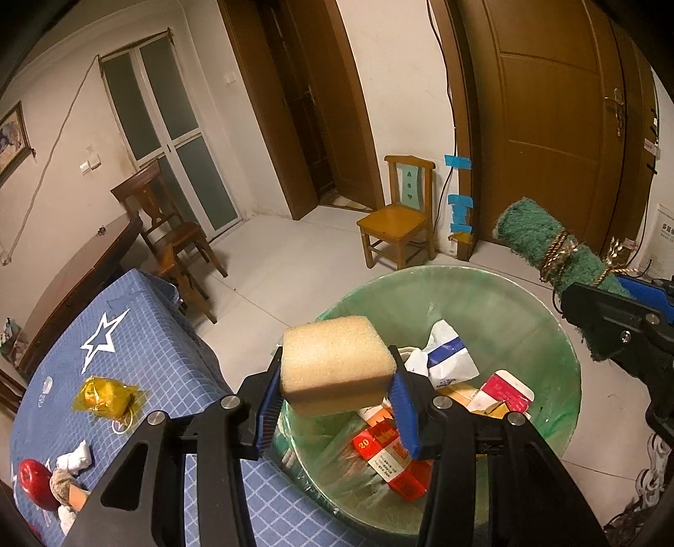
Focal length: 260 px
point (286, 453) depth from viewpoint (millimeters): 169
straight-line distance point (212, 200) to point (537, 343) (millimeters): 2377
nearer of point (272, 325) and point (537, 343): point (537, 343)
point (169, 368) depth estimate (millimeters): 220
